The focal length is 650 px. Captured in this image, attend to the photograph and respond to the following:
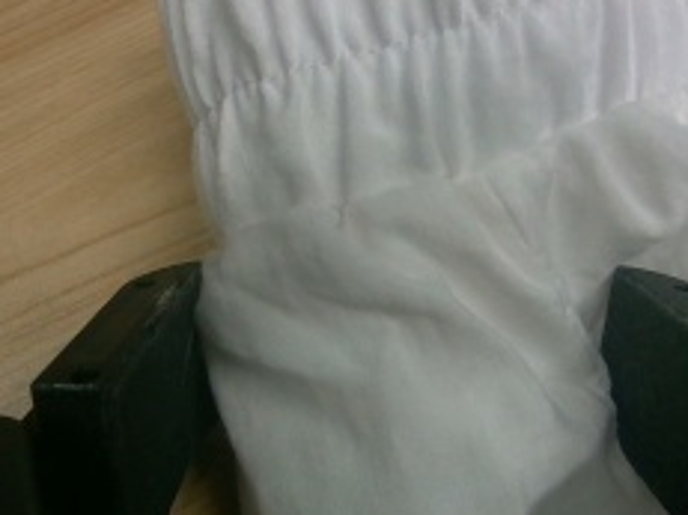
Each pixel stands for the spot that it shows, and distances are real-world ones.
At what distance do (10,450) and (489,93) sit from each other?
0.288 feet

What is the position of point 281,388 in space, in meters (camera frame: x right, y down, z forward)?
(-0.008, 0.017, 0.085)

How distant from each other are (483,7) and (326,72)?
0.105 ft

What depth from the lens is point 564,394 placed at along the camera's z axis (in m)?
0.09

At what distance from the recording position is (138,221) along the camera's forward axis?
0.388 ft

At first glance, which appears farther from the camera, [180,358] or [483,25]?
[483,25]

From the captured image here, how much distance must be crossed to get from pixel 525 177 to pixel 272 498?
64 millimetres

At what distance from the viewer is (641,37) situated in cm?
12.2

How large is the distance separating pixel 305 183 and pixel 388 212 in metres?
0.01

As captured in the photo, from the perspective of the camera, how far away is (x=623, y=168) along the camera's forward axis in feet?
0.35

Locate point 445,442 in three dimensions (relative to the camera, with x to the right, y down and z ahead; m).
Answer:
(0.013, 0.024, 0.081)

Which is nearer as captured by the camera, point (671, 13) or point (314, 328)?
point (314, 328)

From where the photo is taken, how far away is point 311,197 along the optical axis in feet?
0.32

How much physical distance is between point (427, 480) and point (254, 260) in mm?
39

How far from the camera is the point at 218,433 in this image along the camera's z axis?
8.9 cm

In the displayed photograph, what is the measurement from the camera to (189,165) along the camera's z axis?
122 mm

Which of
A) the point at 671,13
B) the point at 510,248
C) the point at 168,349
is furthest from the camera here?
the point at 671,13

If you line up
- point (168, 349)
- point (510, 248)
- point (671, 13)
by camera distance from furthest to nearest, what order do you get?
point (671, 13)
point (510, 248)
point (168, 349)

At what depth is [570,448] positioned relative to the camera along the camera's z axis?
0.09m

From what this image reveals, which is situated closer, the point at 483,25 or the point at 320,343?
the point at 320,343

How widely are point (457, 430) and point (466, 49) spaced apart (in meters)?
0.07

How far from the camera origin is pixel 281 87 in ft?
0.34

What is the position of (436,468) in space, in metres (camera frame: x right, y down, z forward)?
(0.012, 0.027, 0.080)
